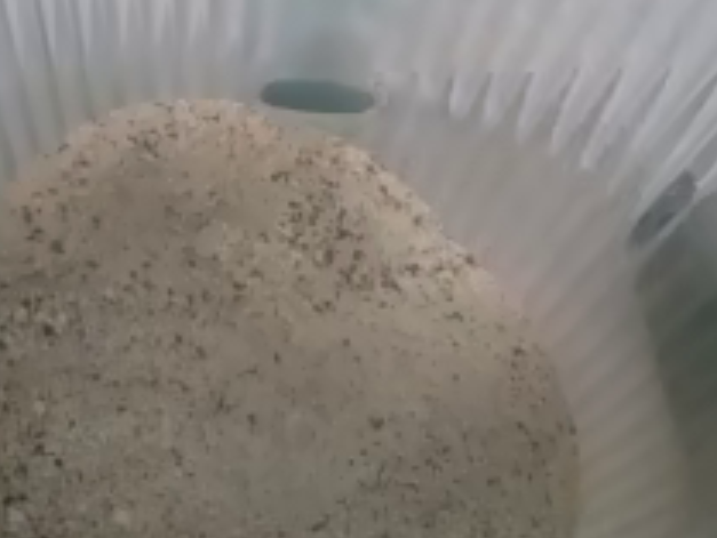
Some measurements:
For this image, determine the depth of the spot at (368, 135). Use inches. Format: JSON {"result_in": 6}
Camera distance of the spot at (361, 173) in inches? Format: JSON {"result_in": 6}
How far from the camera would you say the spot at (406, 200) is in inches? Format: JSON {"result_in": 6}
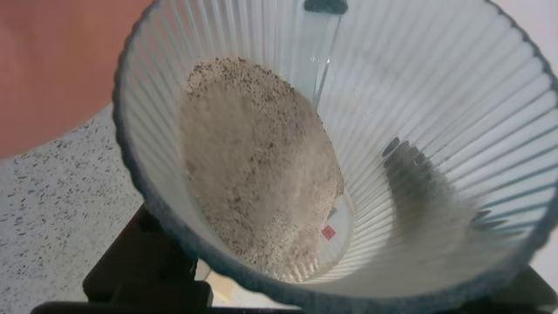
For this image, determine the depth of the spot at (100, 45). Use inches. Format: JSON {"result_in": 4}
Camera distance of the spot at (82, 101) in inches? Format: JSON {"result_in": 4}
How far from the camera would you say the spot at (71, 83) is in inches? Format: JSON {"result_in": 4}
